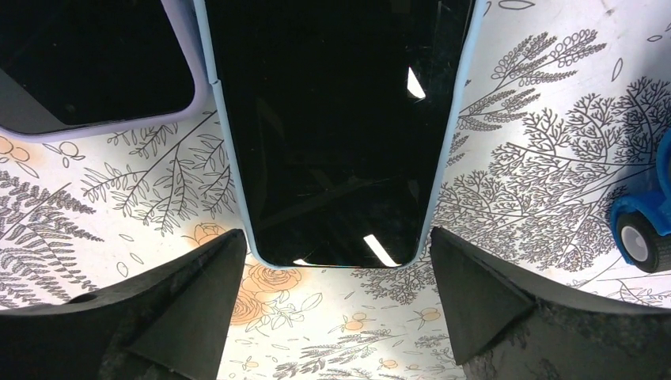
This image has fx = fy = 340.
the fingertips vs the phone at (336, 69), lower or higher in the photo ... lower
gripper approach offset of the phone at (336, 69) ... 1 cm
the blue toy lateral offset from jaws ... right by 12 cm
